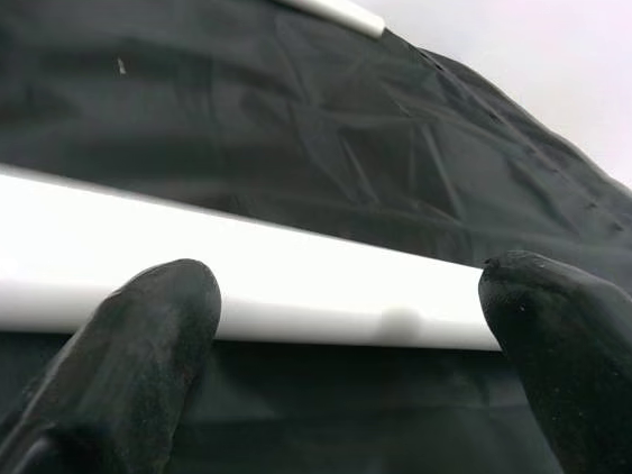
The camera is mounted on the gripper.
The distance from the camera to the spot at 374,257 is 14.1 cm.
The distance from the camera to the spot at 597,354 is 6.5 cm.
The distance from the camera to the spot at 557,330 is 7.3 cm.
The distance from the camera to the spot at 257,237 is 12.1 cm.
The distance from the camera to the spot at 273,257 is 12.0 cm.
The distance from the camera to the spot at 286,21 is 45.7 cm.
